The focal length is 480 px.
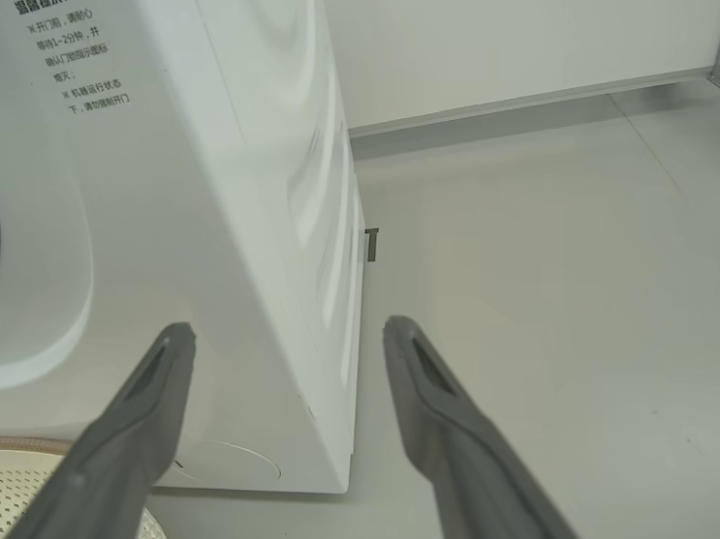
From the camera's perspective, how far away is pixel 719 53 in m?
0.813

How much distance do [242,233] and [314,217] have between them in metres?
0.149

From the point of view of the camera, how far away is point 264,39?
29.2 centimetres

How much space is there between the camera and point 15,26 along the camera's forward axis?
166mm

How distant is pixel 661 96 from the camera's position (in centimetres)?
93.5

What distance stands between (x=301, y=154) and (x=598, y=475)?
39.8 cm

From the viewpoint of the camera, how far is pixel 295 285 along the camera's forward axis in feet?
1.074

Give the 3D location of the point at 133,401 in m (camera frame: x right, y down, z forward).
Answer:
(-0.040, 0.023, 0.079)

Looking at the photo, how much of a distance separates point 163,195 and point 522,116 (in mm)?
890

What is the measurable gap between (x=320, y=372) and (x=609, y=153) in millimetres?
688

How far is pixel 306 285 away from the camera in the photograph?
357 millimetres

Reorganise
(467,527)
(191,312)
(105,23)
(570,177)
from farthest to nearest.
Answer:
(570,177) → (191,312) → (105,23) → (467,527)

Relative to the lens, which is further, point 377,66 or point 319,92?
point 377,66

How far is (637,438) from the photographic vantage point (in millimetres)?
494

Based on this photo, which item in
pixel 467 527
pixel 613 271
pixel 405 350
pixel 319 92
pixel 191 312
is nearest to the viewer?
pixel 467 527

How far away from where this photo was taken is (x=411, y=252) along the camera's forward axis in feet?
2.434

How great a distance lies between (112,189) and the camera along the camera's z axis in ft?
0.715

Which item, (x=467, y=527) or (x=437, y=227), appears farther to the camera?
(x=437, y=227)

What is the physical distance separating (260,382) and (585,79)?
77.1 centimetres

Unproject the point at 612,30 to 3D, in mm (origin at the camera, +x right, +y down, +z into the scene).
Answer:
(381, -365, 779)

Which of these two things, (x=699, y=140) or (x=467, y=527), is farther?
(x=699, y=140)

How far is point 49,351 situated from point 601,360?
548 millimetres

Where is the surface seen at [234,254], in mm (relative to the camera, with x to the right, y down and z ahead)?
(-66, -9, 246)
